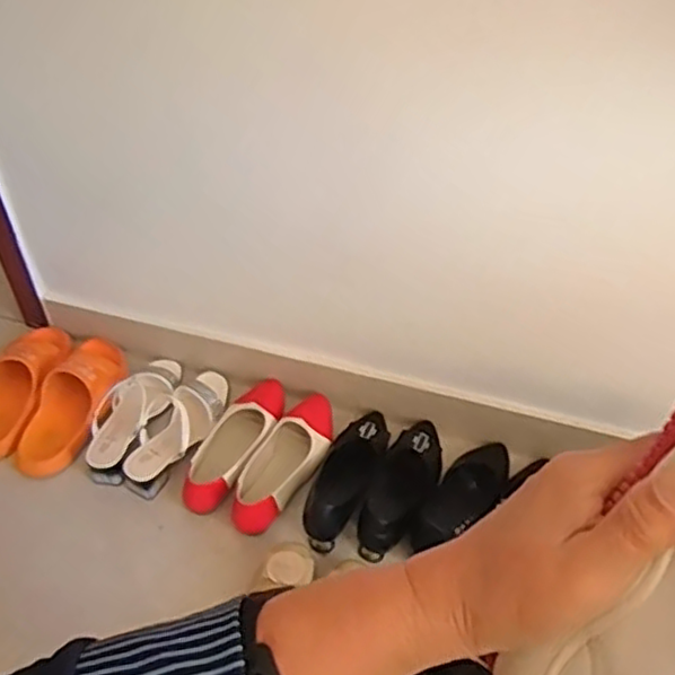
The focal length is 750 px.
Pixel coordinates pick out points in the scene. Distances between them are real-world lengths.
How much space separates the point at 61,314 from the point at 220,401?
31.5cm

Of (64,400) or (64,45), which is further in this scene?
(64,400)

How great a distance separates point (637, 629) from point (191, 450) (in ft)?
2.904

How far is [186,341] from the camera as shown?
4.093 ft

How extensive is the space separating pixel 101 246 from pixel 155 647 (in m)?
0.953

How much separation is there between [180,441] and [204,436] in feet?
0.131

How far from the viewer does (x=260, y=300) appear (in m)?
1.227

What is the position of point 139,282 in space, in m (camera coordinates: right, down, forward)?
(-0.326, -0.090, 1.213)

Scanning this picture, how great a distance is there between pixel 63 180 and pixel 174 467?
0.462 metres

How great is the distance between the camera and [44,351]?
1225 mm

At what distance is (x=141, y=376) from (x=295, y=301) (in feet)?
0.898

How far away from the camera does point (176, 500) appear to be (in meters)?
1.093

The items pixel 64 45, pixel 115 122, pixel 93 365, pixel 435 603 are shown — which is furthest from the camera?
pixel 93 365

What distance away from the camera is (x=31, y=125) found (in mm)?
1027

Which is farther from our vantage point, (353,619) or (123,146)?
(123,146)

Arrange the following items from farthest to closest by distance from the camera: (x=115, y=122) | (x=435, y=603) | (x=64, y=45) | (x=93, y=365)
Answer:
(x=93, y=365) → (x=115, y=122) → (x=64, y=45) → (x=435, y=603)

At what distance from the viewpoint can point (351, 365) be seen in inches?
47.74

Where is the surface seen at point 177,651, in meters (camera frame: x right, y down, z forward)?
(-0.067, 0.131, 0.315)

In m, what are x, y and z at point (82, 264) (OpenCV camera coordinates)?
(-0.413, -0.118, 1.193)

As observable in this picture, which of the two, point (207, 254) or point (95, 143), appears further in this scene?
point (207, 254)

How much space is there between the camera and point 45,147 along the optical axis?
1.060 meters

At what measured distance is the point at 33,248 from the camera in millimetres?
1168

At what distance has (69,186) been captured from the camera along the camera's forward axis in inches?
43.87
